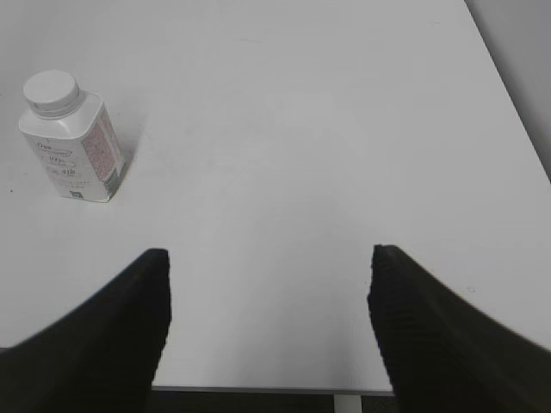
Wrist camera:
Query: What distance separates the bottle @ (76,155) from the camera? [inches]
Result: The depth is 14 inches.
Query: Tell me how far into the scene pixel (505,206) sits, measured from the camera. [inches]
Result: Pixel (505,206) sits about 17 inches away.
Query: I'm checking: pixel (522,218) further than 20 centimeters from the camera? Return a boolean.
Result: true
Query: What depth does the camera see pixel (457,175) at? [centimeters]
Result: That's 46 centimeters.
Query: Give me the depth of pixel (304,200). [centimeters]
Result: About 43 centimeters.
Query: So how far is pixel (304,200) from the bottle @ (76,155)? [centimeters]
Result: It's about 21 centimeters.
